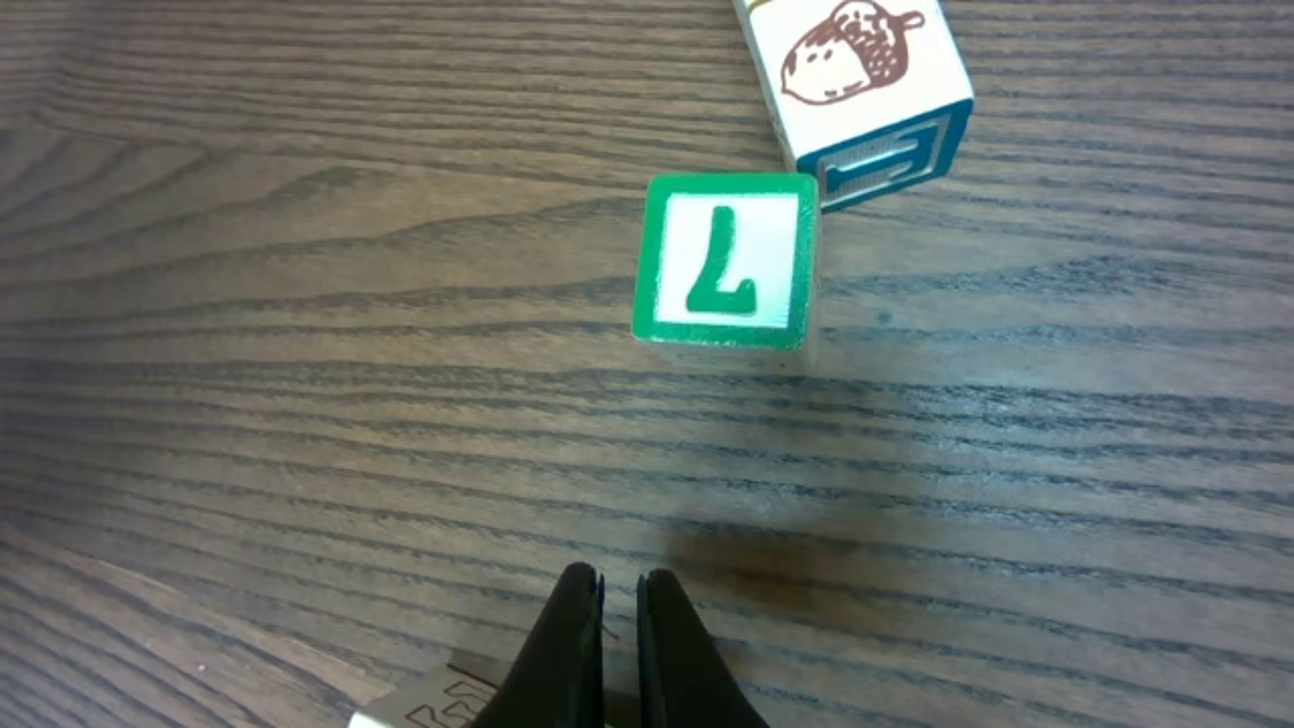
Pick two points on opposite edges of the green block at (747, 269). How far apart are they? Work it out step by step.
Actual size ≈ 2.9 cm
Edges: (640, 263), (814, 273)
Size in the image = sqrt((814 - 640)^2 + (273 - 263)^2) = 174 px
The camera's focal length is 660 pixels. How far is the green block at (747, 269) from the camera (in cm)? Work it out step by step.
Distance = focal length * actual size / size in the image = 660 * 2.9 / 174 = 11.0 cm
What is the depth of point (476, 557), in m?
0.15
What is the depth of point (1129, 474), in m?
0.11
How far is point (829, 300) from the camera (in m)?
0.13
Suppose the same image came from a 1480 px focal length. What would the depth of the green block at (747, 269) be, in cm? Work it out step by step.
Distance = focal length * actual size / size in the image = 1480 * 2.9 / 174 = 24.7 cm
